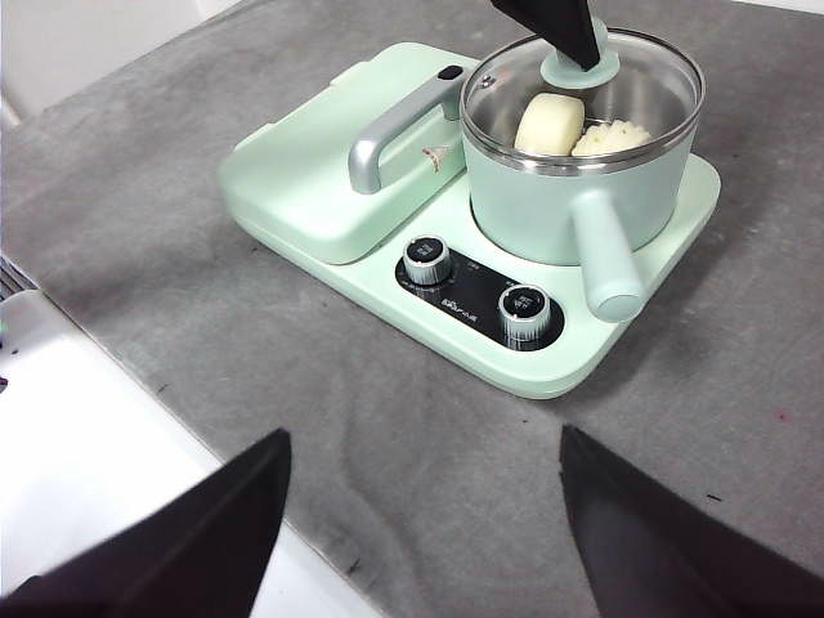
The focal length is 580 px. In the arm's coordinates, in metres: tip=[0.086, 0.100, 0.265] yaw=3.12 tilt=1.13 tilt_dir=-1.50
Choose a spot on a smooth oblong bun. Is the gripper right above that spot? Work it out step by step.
Smooth oblong bun: pixel (550, 128)
Where the gripper would land: below the picture
Error right in the picture ≈ 0.066 m
Error up in the picture ≈ 0.303 m
Picture right, in the arm's axes = (cos(yaw), sin(yaw)) = (cos(3.12), sin(3.12)) = (-1.000, 0.022)
Picture up, in the arm's axes = (-sin(yaw), cos(yaw)) = (-0.022, -1.000)
Move = error right × picture right + error up × picture up = 0.066 × (-1.000, 0.022) + 0.303 × (-0.022, -1.000) = (-0.073, -0.302) m
New position = tip + move = (0.086, 0.100) + (-0.073, -0.302) = (0.013, -0.202) m
Distance to move = √((-0.073)² + (-0.302)²) = 0.311 m
Lined up (within 0.02 m)? 0.311 ≥ 0.02, so no
